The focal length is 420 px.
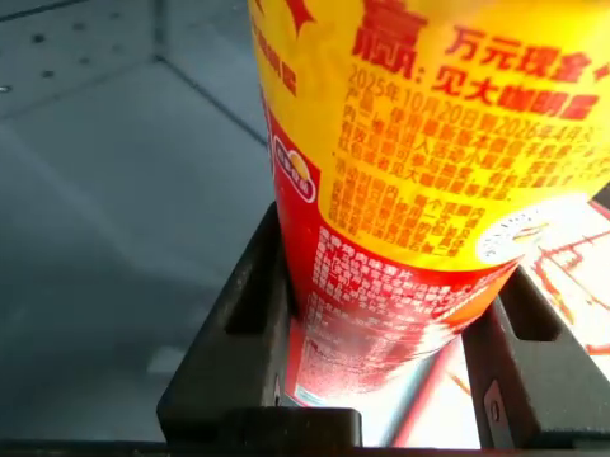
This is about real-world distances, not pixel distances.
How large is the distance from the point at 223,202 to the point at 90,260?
0.266 ft

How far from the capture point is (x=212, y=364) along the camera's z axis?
0.069 meters

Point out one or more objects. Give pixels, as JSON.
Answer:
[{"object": "can", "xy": [440, 189]}]

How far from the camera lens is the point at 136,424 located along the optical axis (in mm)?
192

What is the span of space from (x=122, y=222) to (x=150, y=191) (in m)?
0.027

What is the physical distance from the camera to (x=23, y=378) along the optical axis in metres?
0.189

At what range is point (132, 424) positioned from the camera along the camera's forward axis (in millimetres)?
191

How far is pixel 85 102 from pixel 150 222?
0.097 meters

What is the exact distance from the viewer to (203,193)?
0.883 feet

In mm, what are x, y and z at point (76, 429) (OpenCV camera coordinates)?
(-96, 85, 184)

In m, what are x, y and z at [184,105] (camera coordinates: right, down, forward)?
(-0.084, -0.086, 0.303)

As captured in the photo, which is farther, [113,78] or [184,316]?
[113,78]

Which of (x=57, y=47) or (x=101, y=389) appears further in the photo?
(x=57, y=47)

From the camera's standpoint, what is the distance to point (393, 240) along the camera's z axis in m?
0.055

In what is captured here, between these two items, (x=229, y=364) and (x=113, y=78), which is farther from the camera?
(x=113, y=78)

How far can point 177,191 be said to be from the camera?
0.264 m

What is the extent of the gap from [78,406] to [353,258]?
0.592ft

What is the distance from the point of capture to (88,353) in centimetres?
20.1
